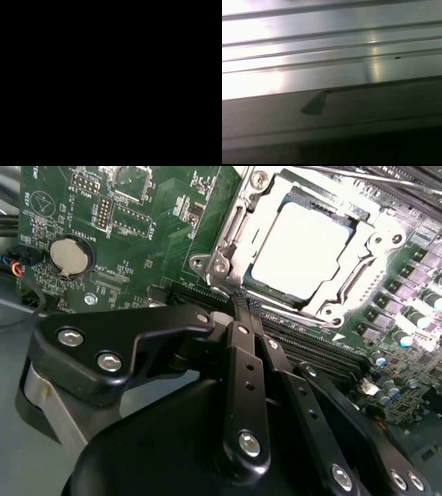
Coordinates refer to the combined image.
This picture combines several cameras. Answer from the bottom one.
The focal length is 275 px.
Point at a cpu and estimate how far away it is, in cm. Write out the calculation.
Pixel: (304, 251)
Endpoints: (282, 291), (323, 213)
Apparent span = sqrt((323 - 282)**2 + (291 - 213)**2) = 88 px
True span ~ 4.4 cm
Distance = focal length * true span / apparent span = 275 * 4.4 / 88 = 13.8 cm
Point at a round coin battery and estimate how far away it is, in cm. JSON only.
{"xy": [70, 256], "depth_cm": 14.7}
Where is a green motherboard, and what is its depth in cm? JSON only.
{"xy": [138, 242], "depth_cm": 14.9}
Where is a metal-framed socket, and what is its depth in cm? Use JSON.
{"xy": [227, 256], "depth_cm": 14.8}
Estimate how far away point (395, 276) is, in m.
0.16
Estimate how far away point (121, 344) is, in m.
0.08
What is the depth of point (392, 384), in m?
0.19
